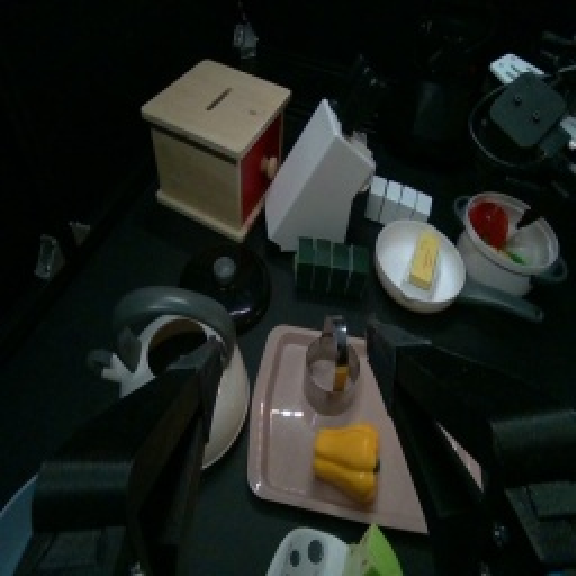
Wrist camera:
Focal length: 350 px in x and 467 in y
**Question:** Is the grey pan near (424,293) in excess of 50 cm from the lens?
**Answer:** No.

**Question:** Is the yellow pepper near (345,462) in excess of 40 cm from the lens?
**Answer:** No.

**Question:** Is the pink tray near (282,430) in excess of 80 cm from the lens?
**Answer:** No.

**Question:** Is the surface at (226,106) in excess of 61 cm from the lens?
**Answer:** No.

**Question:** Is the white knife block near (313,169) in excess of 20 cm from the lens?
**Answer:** Yes.

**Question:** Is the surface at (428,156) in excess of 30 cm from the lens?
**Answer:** Yes.

